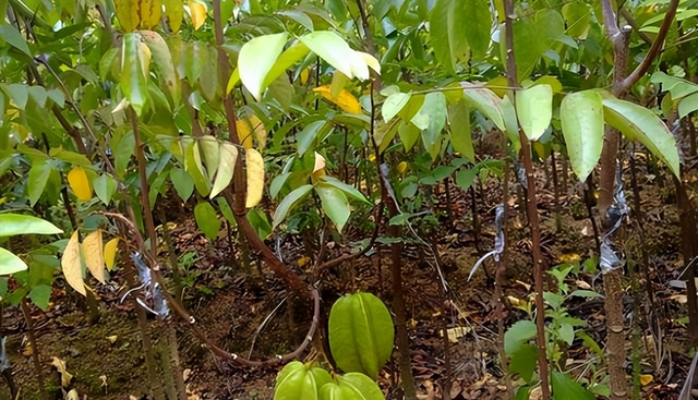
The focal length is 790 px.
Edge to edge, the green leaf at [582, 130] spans three centimetres.
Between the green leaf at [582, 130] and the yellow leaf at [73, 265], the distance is fifty-six centimetres.
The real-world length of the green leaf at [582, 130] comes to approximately seven centimetres.
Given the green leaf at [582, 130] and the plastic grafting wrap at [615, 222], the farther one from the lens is the plastic grafting wrap.
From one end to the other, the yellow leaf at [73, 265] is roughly six centimetres.
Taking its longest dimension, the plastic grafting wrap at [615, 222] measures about twelve centimetres.
